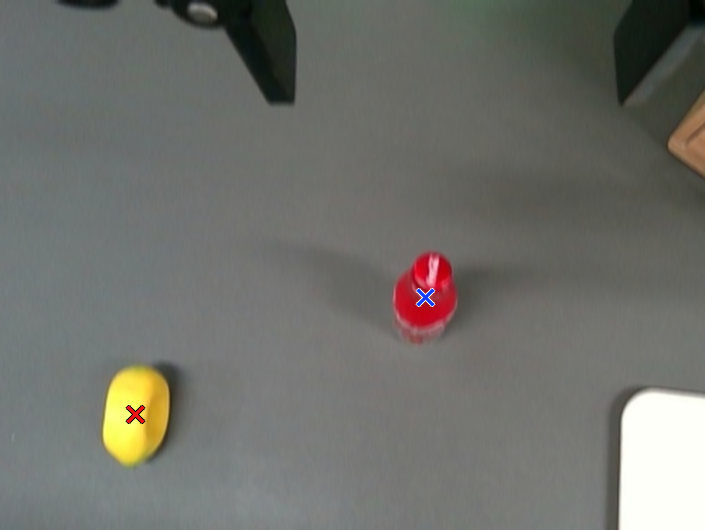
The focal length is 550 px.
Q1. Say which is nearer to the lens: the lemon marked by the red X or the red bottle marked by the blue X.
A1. The red bottle.

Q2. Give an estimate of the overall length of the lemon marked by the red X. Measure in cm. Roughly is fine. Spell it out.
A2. Nine centimetres.

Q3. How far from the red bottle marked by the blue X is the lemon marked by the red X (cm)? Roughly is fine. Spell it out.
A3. Twenty-eight centimetres.

